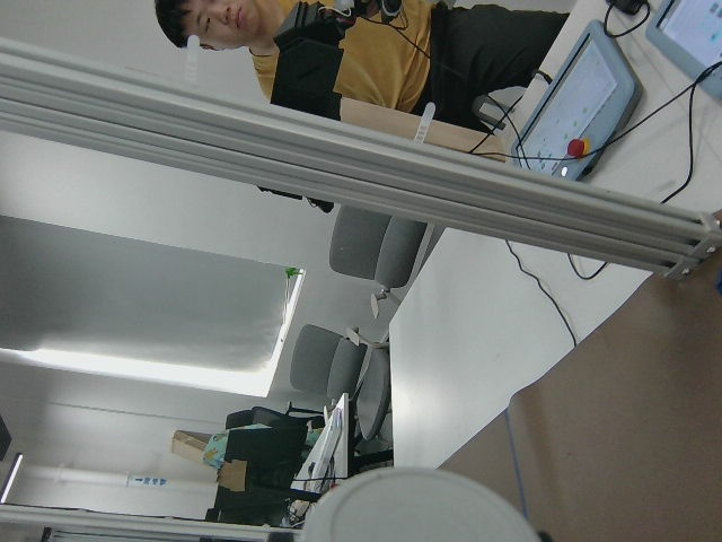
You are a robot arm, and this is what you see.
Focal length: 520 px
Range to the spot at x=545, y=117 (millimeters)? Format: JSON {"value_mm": 1003}
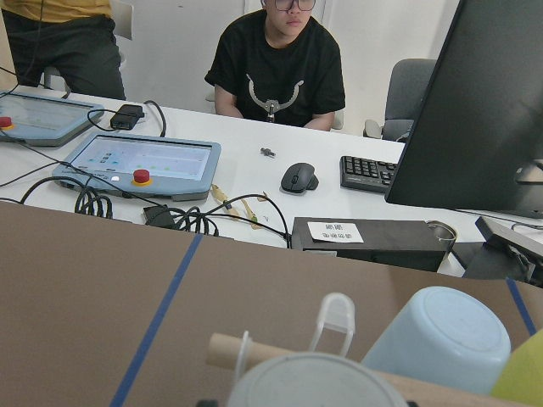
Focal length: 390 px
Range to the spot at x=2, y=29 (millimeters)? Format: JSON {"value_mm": 1089}
